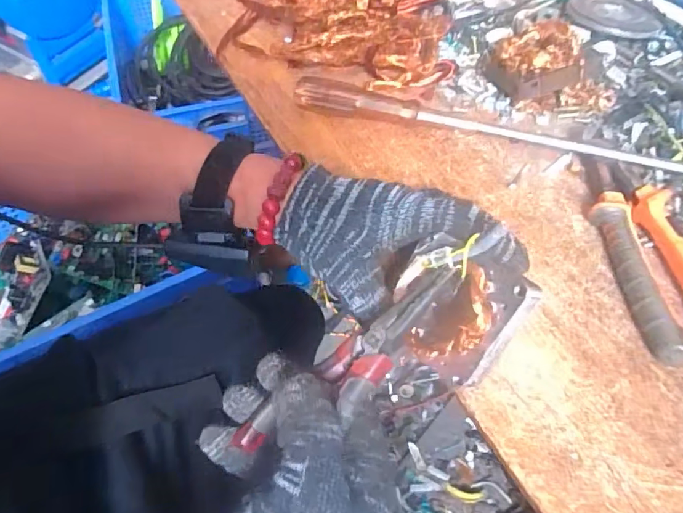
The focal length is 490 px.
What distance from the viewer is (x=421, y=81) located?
476 millimetres

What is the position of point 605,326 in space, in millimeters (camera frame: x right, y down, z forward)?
(179, 48, 339)

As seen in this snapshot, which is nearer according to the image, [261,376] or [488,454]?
[261,376]

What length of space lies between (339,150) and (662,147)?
27.7cm

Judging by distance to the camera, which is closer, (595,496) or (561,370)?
(595,496)

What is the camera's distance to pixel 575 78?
0.418 m

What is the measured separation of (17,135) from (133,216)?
8.2cm

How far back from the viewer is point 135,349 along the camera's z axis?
466mm

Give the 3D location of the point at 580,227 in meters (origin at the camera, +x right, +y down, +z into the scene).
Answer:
(0.185, -0.022, 0.386)

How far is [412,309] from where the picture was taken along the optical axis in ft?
0.904

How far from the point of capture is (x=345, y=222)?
305mm

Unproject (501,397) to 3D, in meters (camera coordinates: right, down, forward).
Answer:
(0.100, 0.088, 0.311)

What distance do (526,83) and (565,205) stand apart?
109mm

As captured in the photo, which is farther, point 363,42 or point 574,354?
point 363,42

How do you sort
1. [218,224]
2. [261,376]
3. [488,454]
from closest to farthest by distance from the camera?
[261,376]
[218,224]
[488,454]

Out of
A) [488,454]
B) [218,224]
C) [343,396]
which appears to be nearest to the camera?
[343,396]

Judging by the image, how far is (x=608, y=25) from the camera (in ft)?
1.568

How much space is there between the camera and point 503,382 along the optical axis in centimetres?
31.6

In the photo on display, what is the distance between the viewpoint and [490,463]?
967 mm

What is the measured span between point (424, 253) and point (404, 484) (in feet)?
2.563

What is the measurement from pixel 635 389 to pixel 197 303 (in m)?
0.419

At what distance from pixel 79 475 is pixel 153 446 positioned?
58mm

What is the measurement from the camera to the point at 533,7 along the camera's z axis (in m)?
0.520
